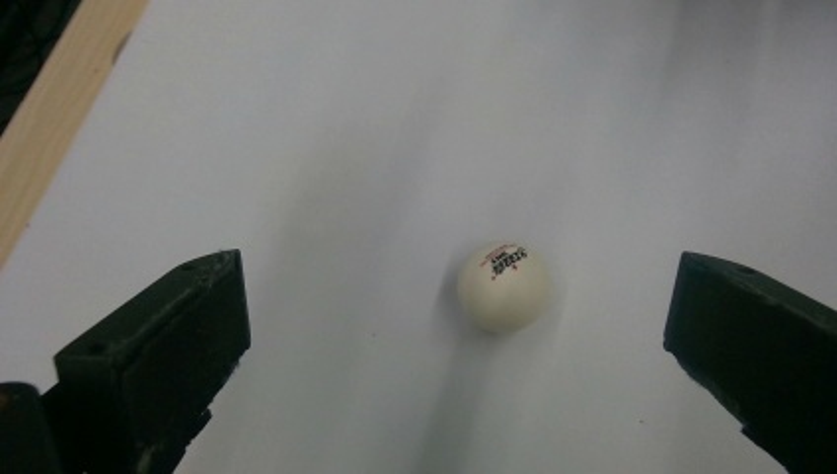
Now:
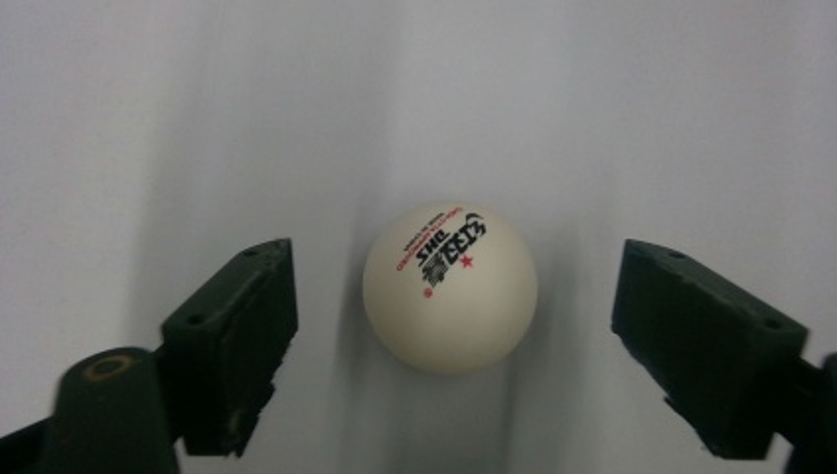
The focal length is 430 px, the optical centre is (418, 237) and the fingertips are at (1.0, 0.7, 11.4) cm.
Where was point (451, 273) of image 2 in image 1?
[506, 271]
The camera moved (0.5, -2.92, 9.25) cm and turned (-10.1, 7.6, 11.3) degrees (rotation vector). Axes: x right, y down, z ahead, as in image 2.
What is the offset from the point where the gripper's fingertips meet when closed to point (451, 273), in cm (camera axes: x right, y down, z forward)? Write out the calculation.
Match in image 1: (506, 271)
Lens distortion: small
Without the rotation = (506, 271) rotated by (10.1, -7.6, -11.3) degrees = (446, 183)
Shift in y = 183 - 273 = -90 px
Pixels from centre = 183 - 237 = -54 px
Depth = (focal length * move down - pixels from centre * move ahead) / shift = (430 * (-2.92) - (-54) * 9.25) / (-90) = (-1255.6 - (-499.5)) / (-90) = -756.1 / (-90) = 8.4 cm
Right of the camera = (x - centre x) * depth / focal length = (451 - 418) * 8.4 / 430 = 0.6 cm
Down from the camera = (y - centre y) * depth / focal length = (273 - 237) * 8.4 / 430 = 0.7 cm
Offset = (right, down, depth) - fingertips = (0.6, 0.7, 8.4) - (1.0, 0.7, 11.4) = (-0.4, 0.0, -3.0) cm
Between the fingers? maybe
